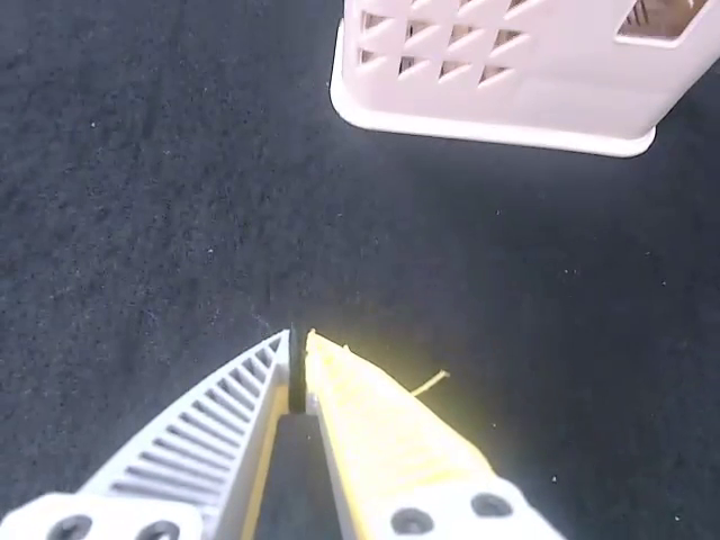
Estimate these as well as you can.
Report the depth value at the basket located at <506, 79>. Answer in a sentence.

Its depth is about 0.198 meters.

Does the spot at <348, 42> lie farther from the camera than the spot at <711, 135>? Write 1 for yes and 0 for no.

0

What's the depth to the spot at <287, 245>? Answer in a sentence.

Its depth is about 0.198 meters.

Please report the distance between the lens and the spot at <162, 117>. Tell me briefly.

Maybe 0.223 meters.

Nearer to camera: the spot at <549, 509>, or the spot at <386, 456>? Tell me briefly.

Should be the spot at <386, 456>.

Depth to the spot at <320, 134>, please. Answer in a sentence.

The camera is 0.223 meters from the spot at <320, 134>.

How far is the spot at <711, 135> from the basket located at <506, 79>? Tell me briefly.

About 0.116 meters.

